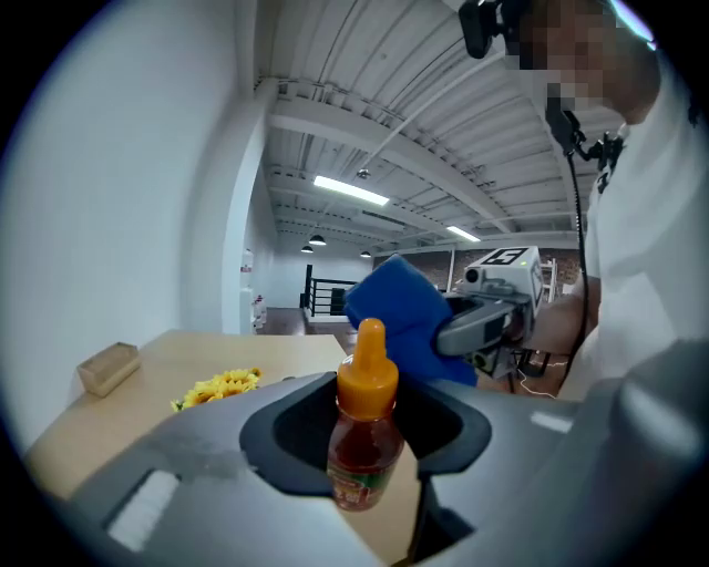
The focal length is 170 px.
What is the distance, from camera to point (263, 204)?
2908 millimetres

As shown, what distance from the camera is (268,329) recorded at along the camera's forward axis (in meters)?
2.849

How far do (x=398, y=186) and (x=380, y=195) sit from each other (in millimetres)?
952

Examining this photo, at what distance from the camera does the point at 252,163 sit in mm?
1158

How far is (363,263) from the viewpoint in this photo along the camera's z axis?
5.285 metres

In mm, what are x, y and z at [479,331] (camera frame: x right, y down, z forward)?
(94, 36, 111)

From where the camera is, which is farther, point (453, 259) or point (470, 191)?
point (453, 259)

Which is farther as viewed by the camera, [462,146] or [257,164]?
[462,146]

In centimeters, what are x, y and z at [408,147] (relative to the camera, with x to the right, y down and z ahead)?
(62.5, -172.0, 168.1)

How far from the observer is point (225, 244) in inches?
39.01

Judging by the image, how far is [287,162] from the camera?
2394 millimetres

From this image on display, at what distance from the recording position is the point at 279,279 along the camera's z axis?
474.4cm

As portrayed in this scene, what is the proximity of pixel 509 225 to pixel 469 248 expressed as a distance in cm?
154.1

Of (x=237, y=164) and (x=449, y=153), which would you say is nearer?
(x=237, y=164)

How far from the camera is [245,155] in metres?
0.950

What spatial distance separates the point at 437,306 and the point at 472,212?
14.620 feet

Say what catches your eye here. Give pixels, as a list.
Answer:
- bottle [366, 426]

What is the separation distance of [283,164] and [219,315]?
280.3cm
